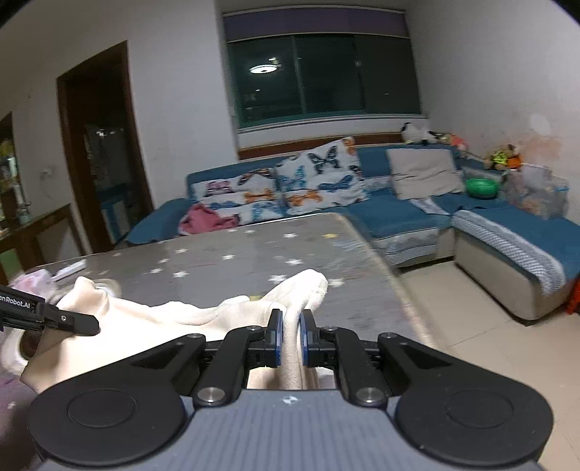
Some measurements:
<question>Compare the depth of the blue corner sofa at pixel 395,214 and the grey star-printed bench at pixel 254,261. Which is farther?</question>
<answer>The blue corner sofa.</answer>
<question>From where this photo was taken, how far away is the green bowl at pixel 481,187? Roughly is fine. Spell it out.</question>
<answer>Five feet.</answer>
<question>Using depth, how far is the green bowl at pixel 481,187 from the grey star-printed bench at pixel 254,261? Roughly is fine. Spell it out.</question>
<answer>Six feet.</answer>
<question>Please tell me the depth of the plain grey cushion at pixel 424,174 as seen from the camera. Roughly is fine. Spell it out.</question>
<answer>Six feet.</answer>
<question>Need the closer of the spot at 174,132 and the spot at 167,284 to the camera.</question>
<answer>The spot at 167,284.</answer>
